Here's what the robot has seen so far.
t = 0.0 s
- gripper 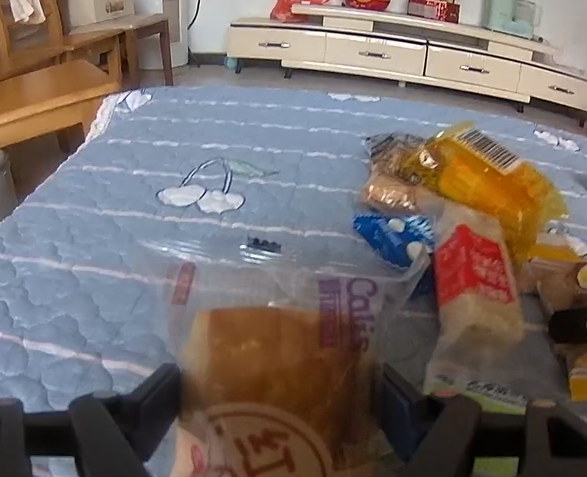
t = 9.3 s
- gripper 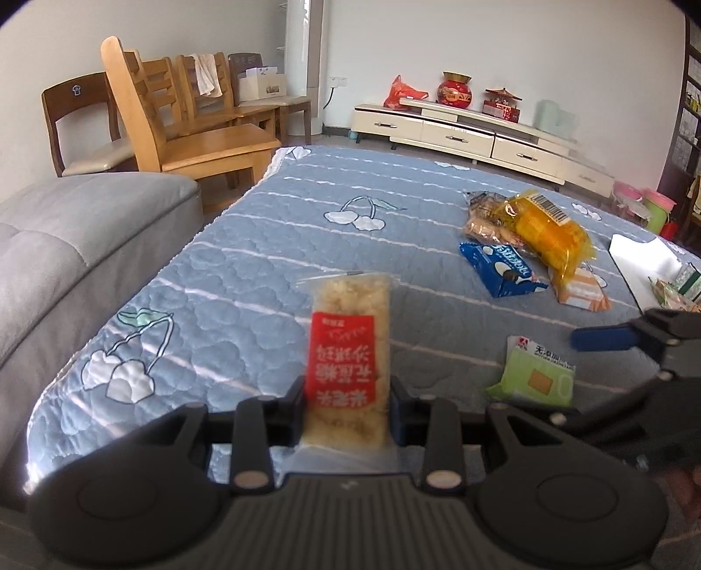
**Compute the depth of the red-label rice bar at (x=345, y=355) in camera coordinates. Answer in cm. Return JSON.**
{"value_cm": 13}

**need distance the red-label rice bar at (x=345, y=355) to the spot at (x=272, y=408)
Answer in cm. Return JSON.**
{"value_cm": 4}

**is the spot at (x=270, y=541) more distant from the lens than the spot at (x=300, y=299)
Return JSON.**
{"value": false}

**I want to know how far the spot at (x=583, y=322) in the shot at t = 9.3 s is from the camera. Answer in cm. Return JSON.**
{"value_cm": 24}

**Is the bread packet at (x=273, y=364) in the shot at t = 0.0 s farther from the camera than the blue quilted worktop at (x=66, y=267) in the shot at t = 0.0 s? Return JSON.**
{"value": false}

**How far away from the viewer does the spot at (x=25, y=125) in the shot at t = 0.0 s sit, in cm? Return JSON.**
{"value_cm": 73}

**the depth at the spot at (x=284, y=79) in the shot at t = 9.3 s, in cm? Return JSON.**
{"value_cm": 175}

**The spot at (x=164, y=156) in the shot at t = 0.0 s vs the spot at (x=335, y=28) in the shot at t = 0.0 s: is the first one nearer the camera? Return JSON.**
{"value": true}

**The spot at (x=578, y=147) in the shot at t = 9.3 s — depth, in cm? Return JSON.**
{"value_cm": 184}

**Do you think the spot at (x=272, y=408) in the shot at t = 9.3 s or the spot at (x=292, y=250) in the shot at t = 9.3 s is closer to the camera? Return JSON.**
{"value": "spot at (x=272, y=408) in the shot at t = 9.3 s"}

